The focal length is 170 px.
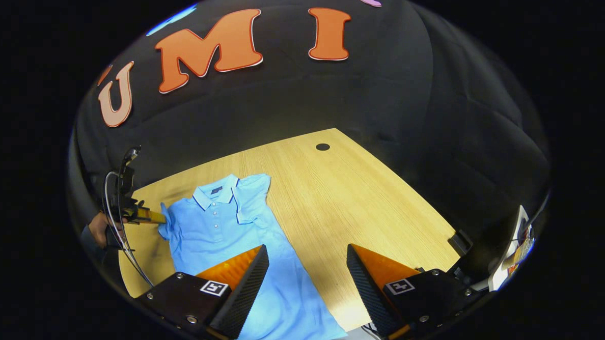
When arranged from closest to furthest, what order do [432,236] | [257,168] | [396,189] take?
[432,236], [396,189], [257,168]

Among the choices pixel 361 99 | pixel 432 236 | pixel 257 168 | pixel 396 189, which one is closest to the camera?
pixel 432 236

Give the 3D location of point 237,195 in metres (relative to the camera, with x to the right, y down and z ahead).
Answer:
(-0.180, 0.077, 0.419)

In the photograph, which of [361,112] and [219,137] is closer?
[219,137]

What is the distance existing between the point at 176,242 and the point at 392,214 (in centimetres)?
54.7

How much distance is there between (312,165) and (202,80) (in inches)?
19.46

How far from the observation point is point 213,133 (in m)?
0.53

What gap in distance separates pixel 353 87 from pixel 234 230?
700mm

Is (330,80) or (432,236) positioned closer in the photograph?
(432,236)

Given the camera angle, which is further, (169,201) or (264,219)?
(169,201)

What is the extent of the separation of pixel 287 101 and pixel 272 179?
332 millimetres

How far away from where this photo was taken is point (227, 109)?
0.49 meters

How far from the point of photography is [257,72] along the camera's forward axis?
431 millimetres

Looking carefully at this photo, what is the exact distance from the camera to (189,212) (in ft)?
1.24

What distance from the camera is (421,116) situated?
578 millimetres

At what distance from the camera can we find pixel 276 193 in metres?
0.42

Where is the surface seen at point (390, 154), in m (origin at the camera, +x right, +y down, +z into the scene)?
(0.432, -0.091, 0.714)

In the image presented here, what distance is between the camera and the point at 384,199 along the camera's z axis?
0.36m

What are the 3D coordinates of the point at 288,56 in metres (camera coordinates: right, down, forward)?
(-0.048, -0.431, 0.414)

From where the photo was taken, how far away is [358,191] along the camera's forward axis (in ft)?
1.30

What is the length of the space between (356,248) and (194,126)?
624 millimetres

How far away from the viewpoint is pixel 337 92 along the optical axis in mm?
579

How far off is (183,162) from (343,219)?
0.65 meters
